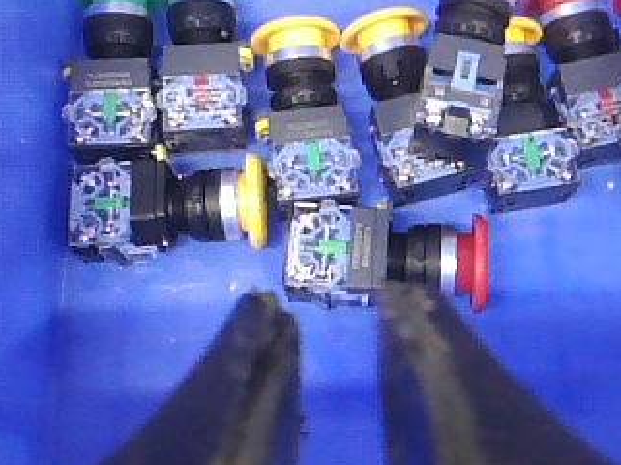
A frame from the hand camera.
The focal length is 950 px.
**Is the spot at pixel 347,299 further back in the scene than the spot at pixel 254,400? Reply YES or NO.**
YES

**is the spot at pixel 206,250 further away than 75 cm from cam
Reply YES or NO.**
NO

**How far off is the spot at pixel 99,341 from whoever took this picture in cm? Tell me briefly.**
The spot at pixel 99,341 appears at a camera distance of 38.0 cm.

